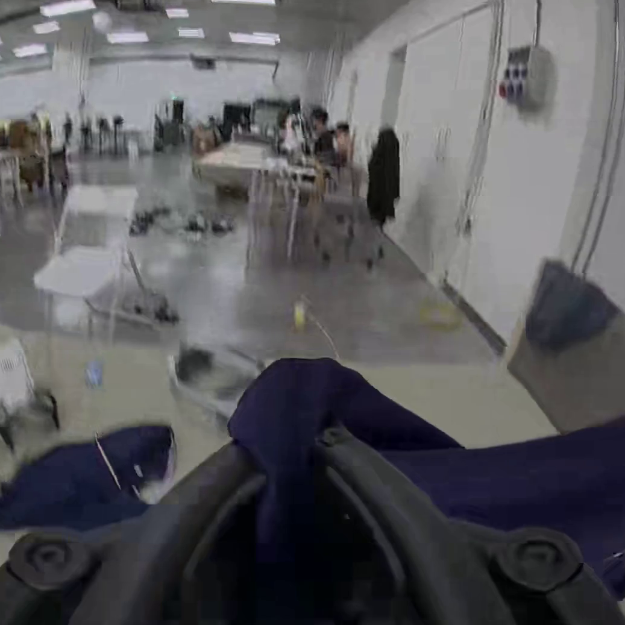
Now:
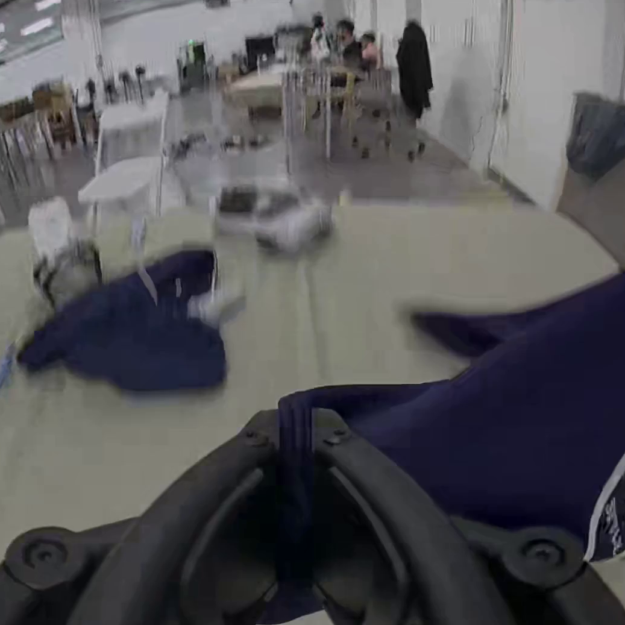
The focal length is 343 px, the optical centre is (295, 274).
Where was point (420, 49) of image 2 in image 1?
[392, 156]
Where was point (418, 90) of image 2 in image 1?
[384, 197]
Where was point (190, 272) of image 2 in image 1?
[147, 453]
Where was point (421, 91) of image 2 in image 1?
[387, 199]
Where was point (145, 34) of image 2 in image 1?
[130, 82]
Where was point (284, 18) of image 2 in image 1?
[264, 91]
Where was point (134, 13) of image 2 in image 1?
[124, 59]
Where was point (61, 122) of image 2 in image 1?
[32, 159]
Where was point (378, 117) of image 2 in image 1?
[341, 221]
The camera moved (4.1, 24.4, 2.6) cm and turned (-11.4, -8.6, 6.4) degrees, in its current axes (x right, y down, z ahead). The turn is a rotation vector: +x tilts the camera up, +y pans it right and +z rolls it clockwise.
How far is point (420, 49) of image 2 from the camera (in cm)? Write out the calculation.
In image 1: (392, 156)
Lens distortion: too large to triangulate
Estimated depth ≈ 222.2 cm
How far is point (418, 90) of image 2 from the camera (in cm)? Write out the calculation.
In image 1: (384, 197)
Lens distortion: too large to triangulate
Estimated depth ≈ 235.6 cm
